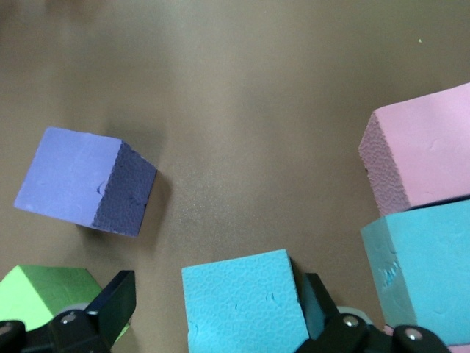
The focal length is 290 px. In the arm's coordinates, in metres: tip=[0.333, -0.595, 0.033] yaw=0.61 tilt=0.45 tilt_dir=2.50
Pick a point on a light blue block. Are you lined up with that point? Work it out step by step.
Light blue block: pixel (244, 309)
Spot straight below the gripper: (219, 287)
Error right in the picture ≈ 0.018 m
Error up in the picture ≈ -0.010 m
Picture right, in the arm's axes = (cos(yaw), sin(yaw)) = (cos(0.61), sin(0.61)) = (0.820, 0.573)
Picture up, in the arm's axes = (-sin(yaw), cos(yaw)) = (-0.573, 0.820)
Move = error right × picture right + error up × picture up = 0.018 × (0.820, 0.573) + (-0.010) × (-0.573, 0.820) = (0.020, 0.002) m
Target = tip + move = (0.333, -0.595) + (0.020, 0.002) = (0.353, -0.593) m
Distance to move = √(0.020² + 0.002²) = 0.02010 m
Lined up (within 0.02 m)? 0.02010 ≥ 0.02, so no
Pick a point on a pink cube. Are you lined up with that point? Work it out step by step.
Pink cube: pixel (415, 143)
Spot straight below the gripper: (219, 287)
Error right in the picture ≈ 0.113 m
Error up in the picture ≈ 0.071 m
Picture right, in the arm's axes = (cos(yaw), sin(yaw)) = (cos(0.61), sin(0.61)) = (0.820, 0.573)
Picture up, in the arm's axes = (-sin(yaw), cos(yaw)) = (-0.573, 0.820)
Move = error right × picture right + error up × picture up = 0.113 × (0.820, 0.573) + 0.071 × (-0.573, 0.820) = (0.052, 0.123) m
Target = tip + move = (0.333, -0.595) + (0.052, 0.123) = (0.385, -0.472) m
Distance to move = √(0.052² + 0.123²) = 0.134 m
Lined up (within 0.02 m)? 0.134 ≥ 0.02, so no
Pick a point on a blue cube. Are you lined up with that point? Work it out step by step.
Blue cube: pixel (87, 179)
Spot straight below the gripper: (219, 287)
Error right in the picture ≈ -0.080 m
Error up in the picture ≈ 0.066 m
Picture right, in the arm's axes = (cos(yaw), sin(yaw)) = (cos(0.61), sin(0.61)) = (0.820, 0.573)
Picture up, in the arm's axes = (-sin(yaw), cos(yaw)) = (-0.573, 0.820)
Move = error right × picture right + error up × picture up = -0.080 × (0.820, 0.573) + 0.066 × (-0.573, 0.820) = (-0.103, 0.008) m
Target = tip + move = (0.333, -0.595) + (-0.103, 0.008) = (0.230, -0.587) m
Distance to move = √((-0.103)² + 0.008²) = 0.103 m
Lined up (within 0.02 m)? 0.103 ≥ 0.02, so no
